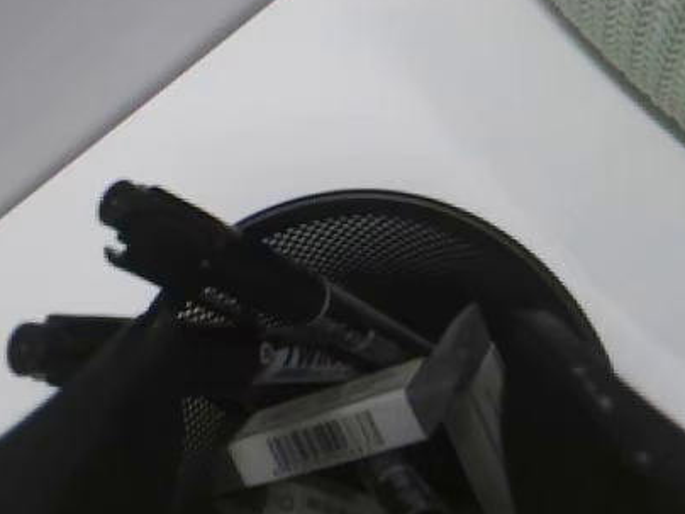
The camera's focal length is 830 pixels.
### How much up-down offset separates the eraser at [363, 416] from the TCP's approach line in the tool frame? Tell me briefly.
1.5 centimeters down.

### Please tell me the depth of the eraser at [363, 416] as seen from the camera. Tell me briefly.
Close to 13.8 centimeters.

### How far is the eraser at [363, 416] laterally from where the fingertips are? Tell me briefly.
0.4 centimeters to the right.

